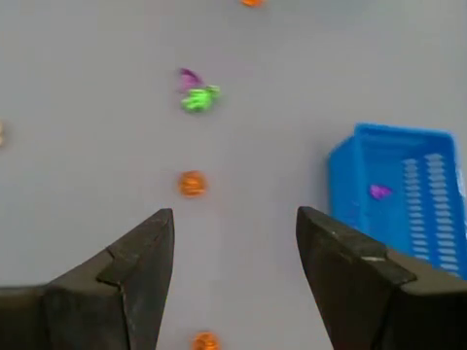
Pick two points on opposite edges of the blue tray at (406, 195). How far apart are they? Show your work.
True span ≈ 11.7 cm
Opposite edges: (330, 210), (463, 198)
Apparent span = √((463 − 330)² + (210 − 198)²) = 134 px
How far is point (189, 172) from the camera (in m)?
0.28
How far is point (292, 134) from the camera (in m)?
0.32
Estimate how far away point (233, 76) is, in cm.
31.4
